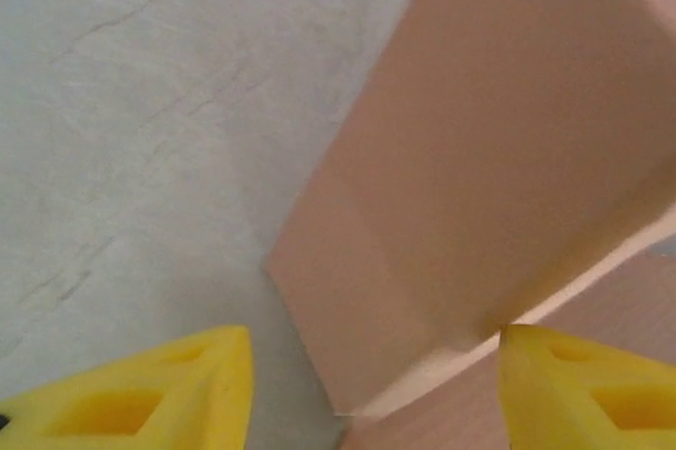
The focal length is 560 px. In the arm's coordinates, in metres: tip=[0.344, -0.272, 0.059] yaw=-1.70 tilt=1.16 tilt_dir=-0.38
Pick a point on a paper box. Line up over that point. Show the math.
Paper box: at (555, 113)
Going straight down, the gripper lands at: (284, 401)
Offset right in the image ≈ -0.003 m
Offset up in the image ≈ 0.015 m
Image right, in the arm's axes = (cos(yaw), sin(yaw)) = (cos(-1.70), sin(-1.70)) = (-0.129, -0.992)
Image up, in the arm's axes = (-sin(yaw), cos(yaw)) = (0.992, -0.129)
Move = offset right · image right + offset up · image up = -0.003 · (-0.129, -0.992) + 0.015 · (0.992, -0.129) = (0.015, 0.001) m
New position = tip + move = (0.344, -0.272) + (0.015, 0.001) = (0.359, -0.271) m
Length of the move = √(0.015² + 0.001²) = 0.015 m
Lined up before moving (within 0.02 m)? 0.015 < 0.02, so yes
